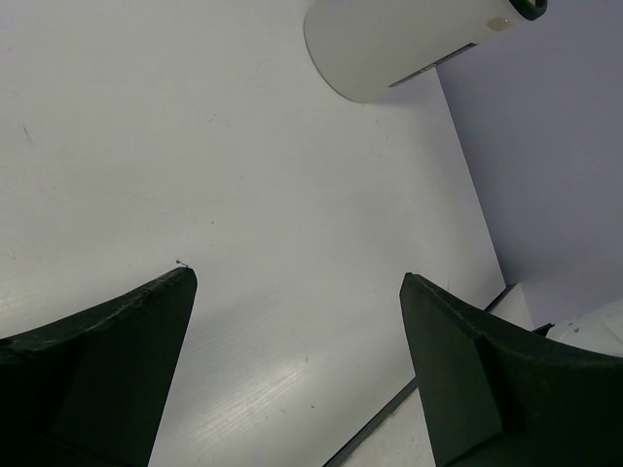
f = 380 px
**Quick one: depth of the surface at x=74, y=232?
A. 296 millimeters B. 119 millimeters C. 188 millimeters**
A

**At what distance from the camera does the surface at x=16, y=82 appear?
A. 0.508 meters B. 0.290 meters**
B

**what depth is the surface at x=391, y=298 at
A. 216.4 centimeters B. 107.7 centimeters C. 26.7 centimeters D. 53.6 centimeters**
D

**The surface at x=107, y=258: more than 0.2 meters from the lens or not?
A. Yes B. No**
A

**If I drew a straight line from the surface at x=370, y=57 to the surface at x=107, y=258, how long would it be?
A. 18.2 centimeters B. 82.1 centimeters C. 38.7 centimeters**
C

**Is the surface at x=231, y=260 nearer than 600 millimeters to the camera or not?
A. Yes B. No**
A

